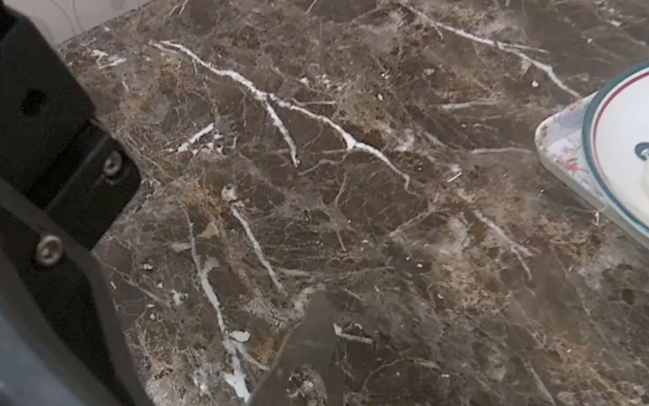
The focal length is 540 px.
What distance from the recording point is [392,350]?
315mm

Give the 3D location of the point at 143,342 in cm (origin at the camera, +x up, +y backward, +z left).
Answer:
(-8.3, -32.7, 11.5)

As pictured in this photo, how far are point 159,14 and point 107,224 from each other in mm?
502

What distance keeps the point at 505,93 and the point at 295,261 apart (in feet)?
0.73

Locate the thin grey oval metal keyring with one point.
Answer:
(281, 383)

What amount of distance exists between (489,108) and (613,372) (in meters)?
0.22

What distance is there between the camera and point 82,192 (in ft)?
0.44

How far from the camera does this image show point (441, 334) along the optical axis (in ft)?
1.05

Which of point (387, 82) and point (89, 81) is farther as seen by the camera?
point (89, 81)

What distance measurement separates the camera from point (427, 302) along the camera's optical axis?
0.34m

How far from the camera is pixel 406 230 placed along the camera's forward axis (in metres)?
0.38

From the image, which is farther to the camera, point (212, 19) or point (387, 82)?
point (212, 19)

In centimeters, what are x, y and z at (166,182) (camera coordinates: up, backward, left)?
(1.3, -42.3, 12.5)

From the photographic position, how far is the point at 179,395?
30.1 centimetres

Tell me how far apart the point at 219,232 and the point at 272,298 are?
6.9 centimetres

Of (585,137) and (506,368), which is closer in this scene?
(506,368)

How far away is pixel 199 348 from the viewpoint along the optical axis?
0.32 meters

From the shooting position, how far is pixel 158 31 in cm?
56.9
